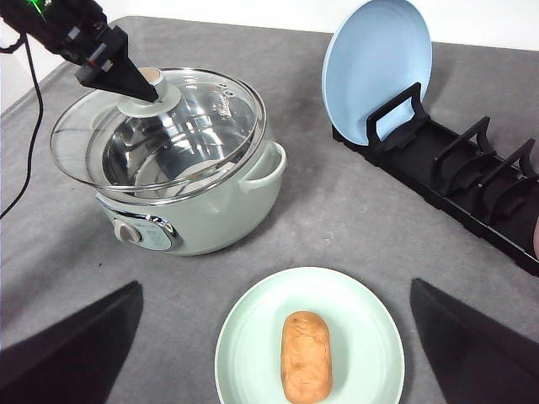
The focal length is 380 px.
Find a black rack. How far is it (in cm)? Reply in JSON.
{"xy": [459, 174], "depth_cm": 51.2}
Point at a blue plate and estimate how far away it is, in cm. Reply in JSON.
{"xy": [379, 54], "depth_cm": 54.9}
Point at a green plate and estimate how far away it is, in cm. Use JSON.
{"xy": [367, 353], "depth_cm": 41.1}
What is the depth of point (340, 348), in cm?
41.9
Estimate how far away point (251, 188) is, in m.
0.443
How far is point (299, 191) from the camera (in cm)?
56.7
